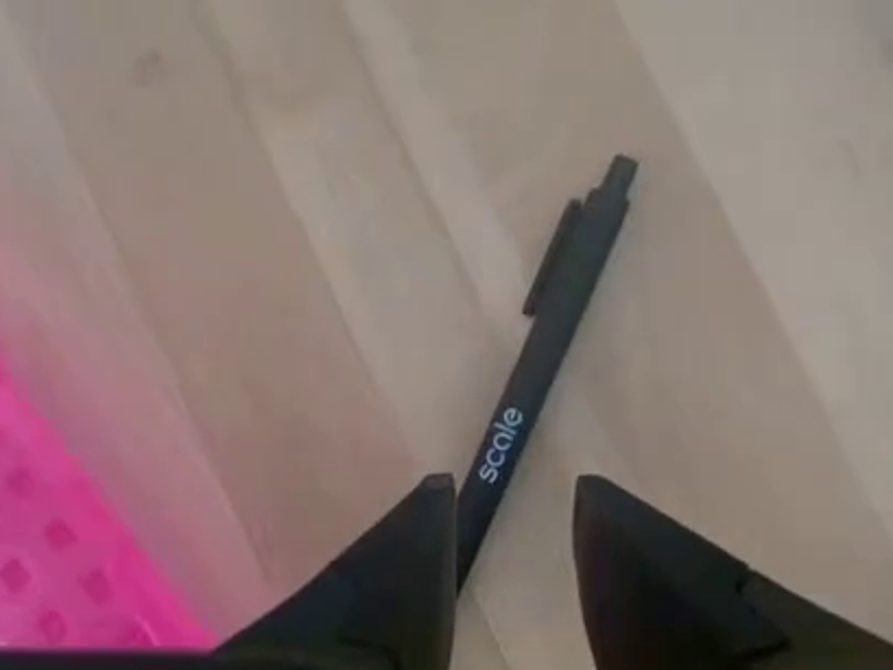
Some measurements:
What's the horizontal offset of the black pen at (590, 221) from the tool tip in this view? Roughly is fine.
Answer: 2 cm right.
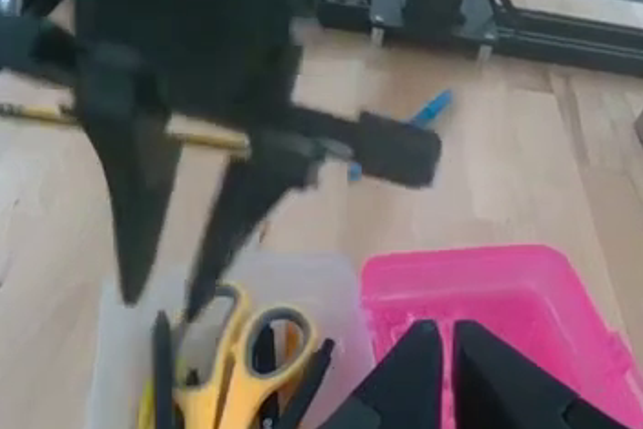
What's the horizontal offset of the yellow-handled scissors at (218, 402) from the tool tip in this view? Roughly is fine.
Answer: 9 cm left.
